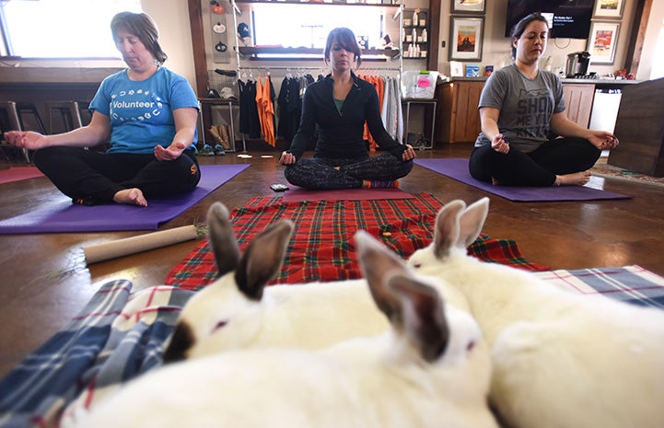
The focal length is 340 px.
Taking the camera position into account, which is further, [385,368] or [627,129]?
[627,129]

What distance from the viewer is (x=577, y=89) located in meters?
4.93

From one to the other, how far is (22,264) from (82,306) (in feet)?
1.52

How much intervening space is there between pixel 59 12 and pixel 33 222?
17.2ft

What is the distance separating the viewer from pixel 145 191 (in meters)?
1.83

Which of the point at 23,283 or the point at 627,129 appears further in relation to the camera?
the point at 627,129

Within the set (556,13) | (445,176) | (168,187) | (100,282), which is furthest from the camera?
(556,13)

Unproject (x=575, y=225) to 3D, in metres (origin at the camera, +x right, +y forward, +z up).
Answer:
(1.02, 1.42, -0.05)

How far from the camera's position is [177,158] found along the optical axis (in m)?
1.85

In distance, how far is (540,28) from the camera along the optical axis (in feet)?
6.52

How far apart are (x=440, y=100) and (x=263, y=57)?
281 cm

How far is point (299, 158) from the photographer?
220cm

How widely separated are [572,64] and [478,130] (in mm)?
1805

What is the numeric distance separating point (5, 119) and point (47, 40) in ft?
4.30

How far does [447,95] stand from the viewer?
5109 mm

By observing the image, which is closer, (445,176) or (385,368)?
(385,368)

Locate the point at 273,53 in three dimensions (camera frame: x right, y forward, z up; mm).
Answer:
(-866, 4992, 2355)

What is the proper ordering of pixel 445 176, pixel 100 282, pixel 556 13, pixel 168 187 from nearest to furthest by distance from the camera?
pixel 100 282, pixel 168 187, pixel 445 176, pixel 556 13

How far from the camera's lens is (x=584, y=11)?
498 cm

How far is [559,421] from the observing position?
379 mm

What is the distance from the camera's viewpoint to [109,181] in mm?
1746

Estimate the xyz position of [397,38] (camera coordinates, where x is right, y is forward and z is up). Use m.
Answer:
(1.01, 5.24, 2.71)

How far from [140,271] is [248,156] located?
3469mm
